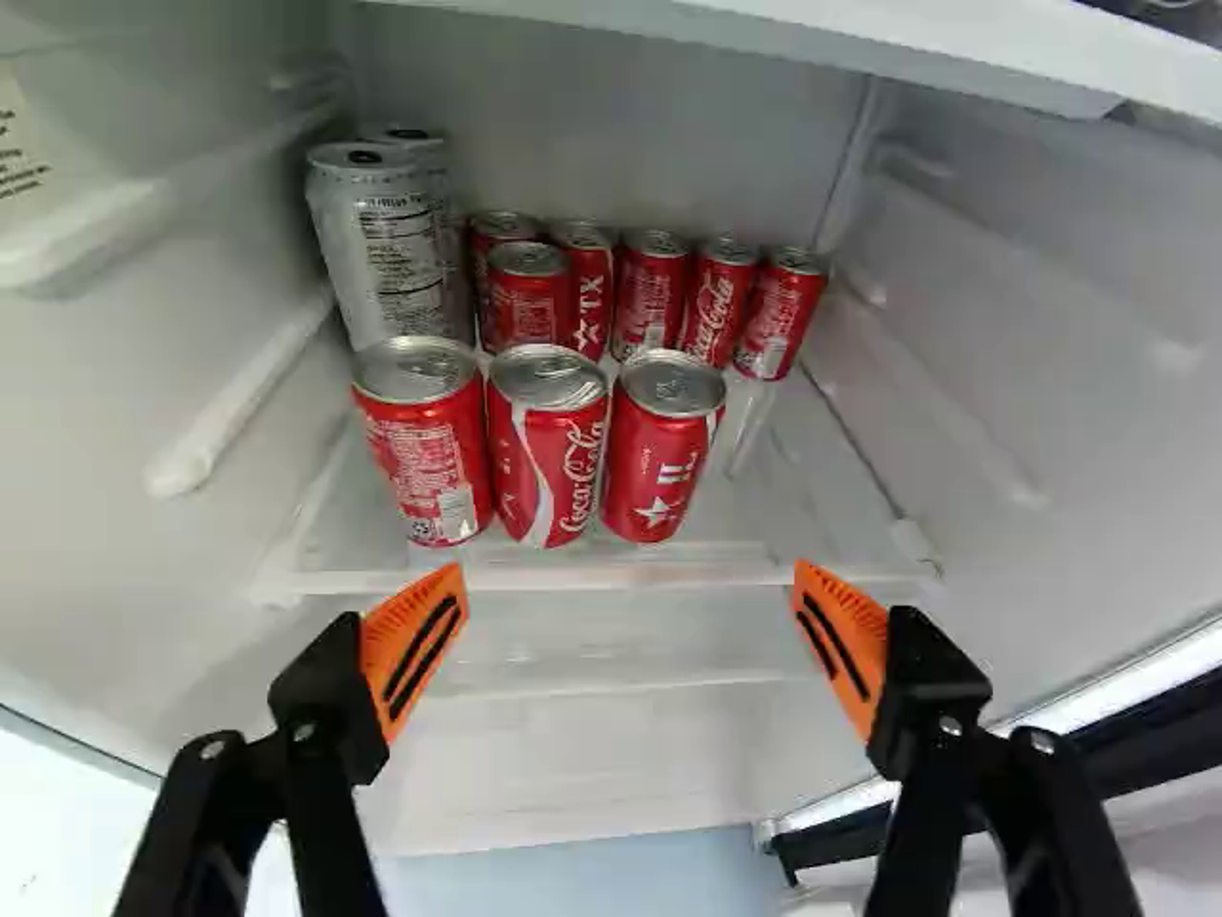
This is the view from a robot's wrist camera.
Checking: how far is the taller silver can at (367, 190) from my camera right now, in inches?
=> 9.1 in
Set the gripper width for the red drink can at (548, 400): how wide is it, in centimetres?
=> 5.4 cm
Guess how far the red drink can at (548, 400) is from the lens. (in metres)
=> 0.204 m
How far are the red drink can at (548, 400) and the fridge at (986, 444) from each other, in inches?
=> 9.8 in
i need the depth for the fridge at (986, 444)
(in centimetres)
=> 26.1 cm
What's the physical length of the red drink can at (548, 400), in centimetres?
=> 10.9 cm
